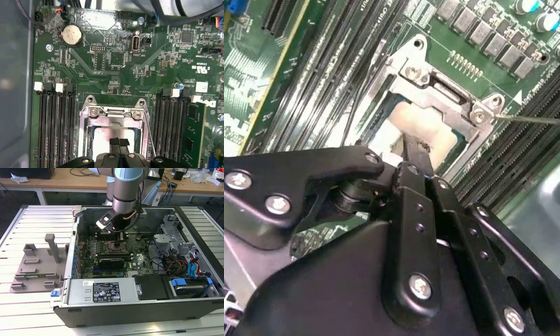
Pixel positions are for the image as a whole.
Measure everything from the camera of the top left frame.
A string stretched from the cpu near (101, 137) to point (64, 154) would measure 47 mm.
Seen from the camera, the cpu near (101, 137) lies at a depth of 167 mm.
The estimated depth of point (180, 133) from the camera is 176 mm.
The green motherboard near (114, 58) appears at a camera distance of 172 mm.
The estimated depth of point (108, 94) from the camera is 173 mm.
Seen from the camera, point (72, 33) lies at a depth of 162 mm.
